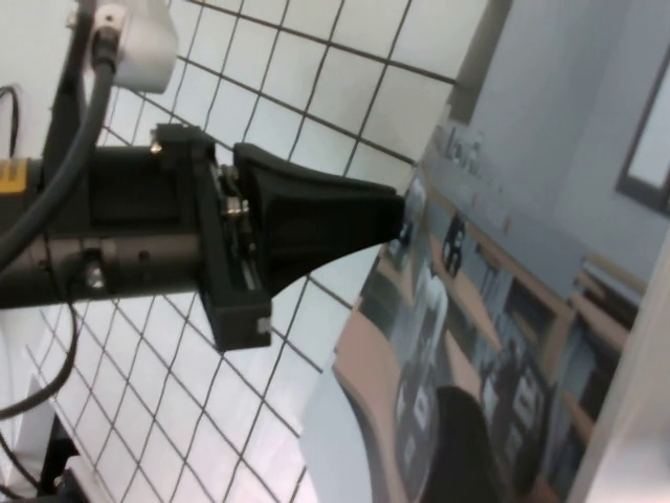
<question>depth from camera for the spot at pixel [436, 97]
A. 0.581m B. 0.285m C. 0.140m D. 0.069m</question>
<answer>B. 0.285m</answer>
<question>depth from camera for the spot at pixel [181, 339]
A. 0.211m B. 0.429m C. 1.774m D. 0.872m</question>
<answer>B. 0.429m</answer>
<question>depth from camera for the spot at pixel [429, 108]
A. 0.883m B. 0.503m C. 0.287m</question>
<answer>C. 0.287m</answer>
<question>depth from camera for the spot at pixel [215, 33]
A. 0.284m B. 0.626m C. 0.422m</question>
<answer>C. 0.422m</answer>
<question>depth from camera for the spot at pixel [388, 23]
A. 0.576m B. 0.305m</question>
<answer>B. 0.305m</answer>
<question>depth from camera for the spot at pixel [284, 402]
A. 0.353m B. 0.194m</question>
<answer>A. 0.353m</answer>
